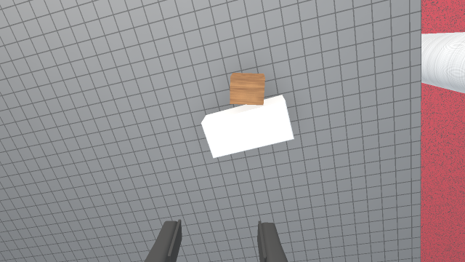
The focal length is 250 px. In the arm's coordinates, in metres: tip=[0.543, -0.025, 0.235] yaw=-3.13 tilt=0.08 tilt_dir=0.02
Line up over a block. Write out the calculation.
Block: pixel (248, 127)
Where the gripper would land: (242, 104)
Offset right in the image ~ 0.011 m
Offset up in the image ~ -0.021 m
Image right, in the arm's axes = (cos(yaw), sin(yaw)) = (cos(-3.13), sin(-3.13)) = (-1.000, -0.012)
Image up, in the arm's axes = (-sin(yaw), cos(yaw)) = (0.012, -1.000)
Move = offset right * image right + offset up * image up = 0.011 * (-1.000, -0.012) + (-0.021) * (0.012, -1.000) = (-0.011, 0.021) m
New position = tip + move = (0.543, -0.025) + (-0.011, 0.021) = (0.532, -0.004) m
Distance to move = sqrt((-0.011)**2 + 0.021**2) = 0.024 m
Lined up already (within 0.02 m)? 0.024 >= 0.02, so no
